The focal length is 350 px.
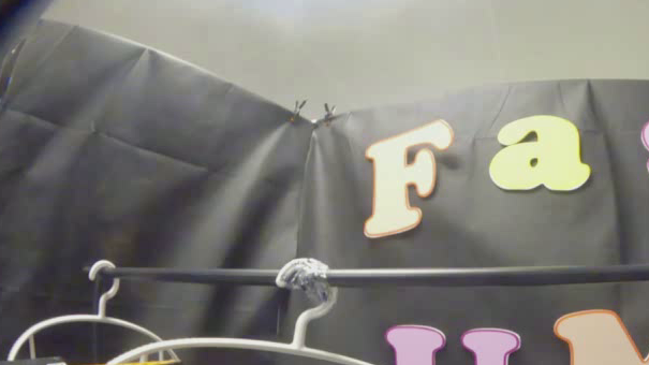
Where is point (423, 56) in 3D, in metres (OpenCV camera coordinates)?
(0.337, -0.589, 1.261)

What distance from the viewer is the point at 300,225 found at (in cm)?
100.0

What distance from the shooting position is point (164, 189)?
82.2 cm

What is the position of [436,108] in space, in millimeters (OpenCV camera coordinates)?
(316, -263, 986)

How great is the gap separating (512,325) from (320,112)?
3.793ft

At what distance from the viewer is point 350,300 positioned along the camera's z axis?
781 mm

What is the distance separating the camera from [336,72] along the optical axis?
1360 mm

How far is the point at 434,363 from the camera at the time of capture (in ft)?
1.886

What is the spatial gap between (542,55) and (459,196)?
0.710 meters

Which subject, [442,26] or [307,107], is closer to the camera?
[442,26]

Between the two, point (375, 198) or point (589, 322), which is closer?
point (589, 322)

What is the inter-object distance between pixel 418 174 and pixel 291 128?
0.560 metres

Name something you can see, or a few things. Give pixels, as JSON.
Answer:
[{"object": "rail", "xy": [513, 275]}]

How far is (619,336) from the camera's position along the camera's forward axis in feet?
1.180

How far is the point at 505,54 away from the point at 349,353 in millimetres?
1188

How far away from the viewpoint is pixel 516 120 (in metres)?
0.782

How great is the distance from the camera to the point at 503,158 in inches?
28.98

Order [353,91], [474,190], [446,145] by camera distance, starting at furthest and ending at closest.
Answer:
1. [353,91]
2. [446,145]
3. [474,190]
